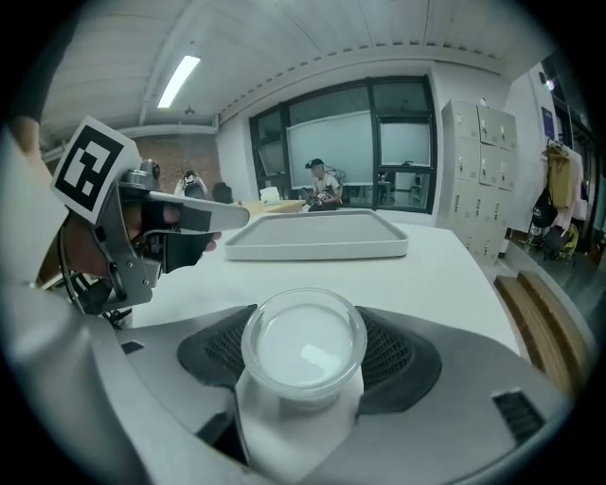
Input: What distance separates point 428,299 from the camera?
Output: Around 5.7 in.
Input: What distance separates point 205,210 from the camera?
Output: Around 4.8 in.
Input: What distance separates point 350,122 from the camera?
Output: Around 73.8 in.
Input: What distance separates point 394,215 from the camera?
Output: Around 78.6 in.
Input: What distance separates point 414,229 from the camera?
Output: Around 14.2 in.
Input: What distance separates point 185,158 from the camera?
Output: Around 97.3 in.
